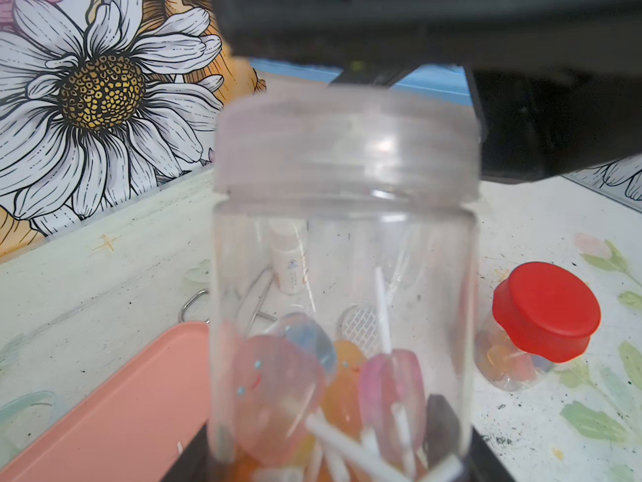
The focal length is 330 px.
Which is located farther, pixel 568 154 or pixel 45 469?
pixel 45 469

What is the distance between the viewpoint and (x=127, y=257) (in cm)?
42.4

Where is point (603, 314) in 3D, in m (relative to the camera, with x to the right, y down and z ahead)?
(0.312, 0.076, 0.352)

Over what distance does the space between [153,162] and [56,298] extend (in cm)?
22.3

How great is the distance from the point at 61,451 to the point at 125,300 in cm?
14.0

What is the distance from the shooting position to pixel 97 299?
38.3 centimetres

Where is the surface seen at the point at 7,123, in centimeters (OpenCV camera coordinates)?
(-35.3, -12.5, 39.0)

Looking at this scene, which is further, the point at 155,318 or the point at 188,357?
the point at 155,318

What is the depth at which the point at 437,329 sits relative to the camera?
6.8 centimetres

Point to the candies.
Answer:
(280, 393)

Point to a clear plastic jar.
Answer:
[344, 260]

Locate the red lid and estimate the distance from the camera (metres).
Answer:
(546, 309), 0.240 metres

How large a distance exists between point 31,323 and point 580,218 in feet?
2.246

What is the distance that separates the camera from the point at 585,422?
284 millimetres

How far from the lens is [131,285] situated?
15.60 inches

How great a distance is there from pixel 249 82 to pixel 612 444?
619 mm

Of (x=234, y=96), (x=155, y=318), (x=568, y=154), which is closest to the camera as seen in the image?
(x=568, y=154)

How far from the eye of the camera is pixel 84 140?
0.449 metres

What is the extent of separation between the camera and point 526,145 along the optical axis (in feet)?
0.331

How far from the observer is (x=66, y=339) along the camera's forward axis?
353 mm
